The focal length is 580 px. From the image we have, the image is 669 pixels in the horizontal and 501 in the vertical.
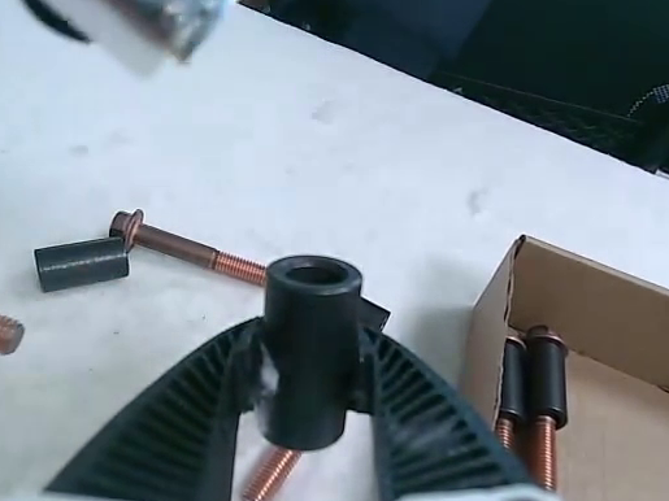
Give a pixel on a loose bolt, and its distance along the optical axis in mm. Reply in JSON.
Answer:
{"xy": [181, 247], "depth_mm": 260}

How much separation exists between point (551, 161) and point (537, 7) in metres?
0.26

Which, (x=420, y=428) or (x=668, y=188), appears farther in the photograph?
(x=668, y=188)

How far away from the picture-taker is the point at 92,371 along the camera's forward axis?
0.708ft

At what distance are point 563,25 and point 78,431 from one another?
0.58m

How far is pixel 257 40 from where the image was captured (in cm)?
42.0

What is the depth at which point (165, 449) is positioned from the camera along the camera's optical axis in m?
0.09

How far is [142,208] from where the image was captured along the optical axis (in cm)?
27.8

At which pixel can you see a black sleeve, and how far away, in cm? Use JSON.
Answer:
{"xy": [313, 314], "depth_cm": 11.6}

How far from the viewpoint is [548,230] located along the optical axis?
0.35 metres

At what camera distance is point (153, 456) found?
9.1 cm

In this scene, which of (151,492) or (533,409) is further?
(533,409)

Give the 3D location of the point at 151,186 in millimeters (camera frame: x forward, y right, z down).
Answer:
(290, -91, -32)

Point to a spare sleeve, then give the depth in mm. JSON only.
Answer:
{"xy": [81, 262], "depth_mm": 235}

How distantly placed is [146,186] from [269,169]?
6.7 cm

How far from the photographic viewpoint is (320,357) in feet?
0.39

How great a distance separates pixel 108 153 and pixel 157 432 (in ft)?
0.77

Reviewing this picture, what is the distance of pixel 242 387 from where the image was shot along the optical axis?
0.391 feet

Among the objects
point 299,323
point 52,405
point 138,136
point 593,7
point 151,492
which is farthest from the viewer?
point 593,7

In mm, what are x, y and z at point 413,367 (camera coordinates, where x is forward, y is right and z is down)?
(114, 15, 23)
